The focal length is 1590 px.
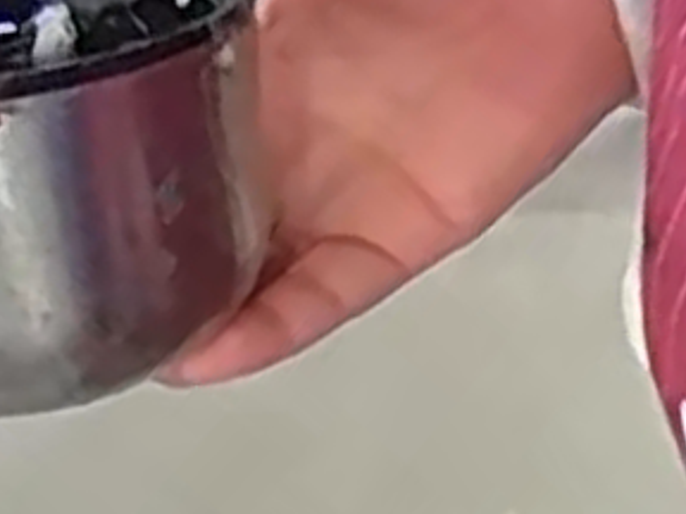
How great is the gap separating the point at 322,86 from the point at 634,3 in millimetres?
73

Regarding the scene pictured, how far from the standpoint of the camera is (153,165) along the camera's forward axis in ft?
0.880

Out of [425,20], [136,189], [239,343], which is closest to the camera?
[136,189]

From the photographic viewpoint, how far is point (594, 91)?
0.347m

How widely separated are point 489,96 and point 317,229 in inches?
1.86

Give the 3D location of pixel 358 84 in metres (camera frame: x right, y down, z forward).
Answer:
(0.003, -0.038, 0.354)

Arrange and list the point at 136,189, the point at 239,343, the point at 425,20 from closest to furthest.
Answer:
the point at 136,189 → the point at 239,343 → the point at 425,20

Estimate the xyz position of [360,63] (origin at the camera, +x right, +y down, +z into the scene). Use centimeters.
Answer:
(0.4, -4.3, 35.4)

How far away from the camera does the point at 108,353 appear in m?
0.277

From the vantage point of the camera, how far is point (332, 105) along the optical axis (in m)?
0.355

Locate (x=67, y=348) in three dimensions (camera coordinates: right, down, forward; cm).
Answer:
(-4.7, 1.6, 27.4)

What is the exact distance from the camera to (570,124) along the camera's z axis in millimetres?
347

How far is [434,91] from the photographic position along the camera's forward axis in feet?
1.142

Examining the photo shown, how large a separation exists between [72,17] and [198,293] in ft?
0.286

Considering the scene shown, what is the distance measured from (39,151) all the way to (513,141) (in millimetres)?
121

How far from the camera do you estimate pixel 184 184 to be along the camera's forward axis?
0.273 metres

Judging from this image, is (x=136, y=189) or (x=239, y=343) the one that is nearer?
(x=136, y=189)

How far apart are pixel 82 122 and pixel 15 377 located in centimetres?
4.7

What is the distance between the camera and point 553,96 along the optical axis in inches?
13.57

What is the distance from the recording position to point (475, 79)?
0.346m

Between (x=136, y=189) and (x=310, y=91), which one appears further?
(x=310, y=91)

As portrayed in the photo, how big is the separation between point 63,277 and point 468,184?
0.107 m
